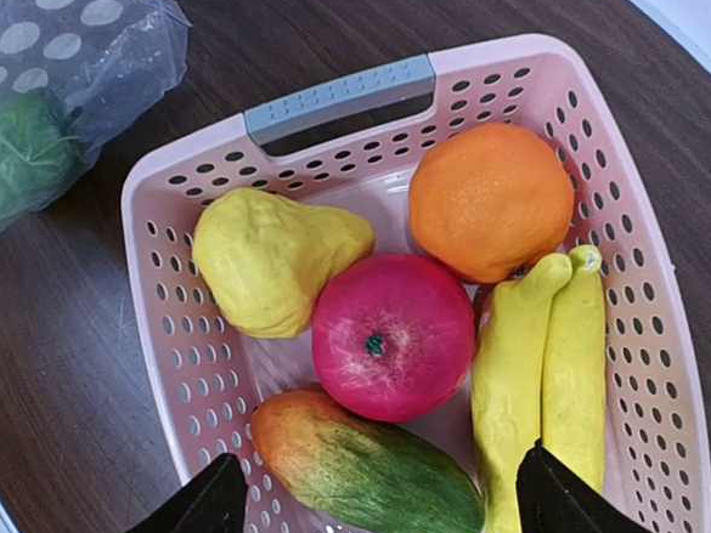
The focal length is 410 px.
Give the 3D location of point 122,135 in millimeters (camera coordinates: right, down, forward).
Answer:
(-176, -97, 264)

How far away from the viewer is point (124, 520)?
0.229 metres

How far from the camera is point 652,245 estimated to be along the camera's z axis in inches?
5.10

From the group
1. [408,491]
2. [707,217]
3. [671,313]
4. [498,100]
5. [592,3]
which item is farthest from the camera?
[592,3]

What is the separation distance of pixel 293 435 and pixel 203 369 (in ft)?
0.170

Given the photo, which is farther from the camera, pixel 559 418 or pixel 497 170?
pixel 559 418

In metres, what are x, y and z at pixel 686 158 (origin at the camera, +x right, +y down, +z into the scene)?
(0.222, -0.072, 0.208)

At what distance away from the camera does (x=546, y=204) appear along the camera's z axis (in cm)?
14.9

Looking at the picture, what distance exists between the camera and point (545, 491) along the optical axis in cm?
7.4

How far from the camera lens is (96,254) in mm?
255

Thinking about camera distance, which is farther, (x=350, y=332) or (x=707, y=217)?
(x=707, y=217)

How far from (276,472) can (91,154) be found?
0.235 metres

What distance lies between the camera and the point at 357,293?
0.159 meters

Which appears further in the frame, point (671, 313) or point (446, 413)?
point (446, 413)

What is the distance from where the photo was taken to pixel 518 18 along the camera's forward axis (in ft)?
0.772

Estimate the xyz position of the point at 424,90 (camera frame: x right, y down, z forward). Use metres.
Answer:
(0.028, -0.073, 0.158)

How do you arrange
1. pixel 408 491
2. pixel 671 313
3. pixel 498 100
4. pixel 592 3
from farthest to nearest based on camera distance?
pixel 592 3, pixel 498 100, pixel 408 491, pixel 671 313

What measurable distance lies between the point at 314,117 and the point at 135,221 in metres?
0.089

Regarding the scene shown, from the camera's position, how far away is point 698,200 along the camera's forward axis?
20.4 centimetres

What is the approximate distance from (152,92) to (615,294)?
0.299 meters

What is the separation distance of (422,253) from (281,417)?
112 millimetres

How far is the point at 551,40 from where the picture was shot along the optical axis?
0.472 feet

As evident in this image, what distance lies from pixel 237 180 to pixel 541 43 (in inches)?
6.01
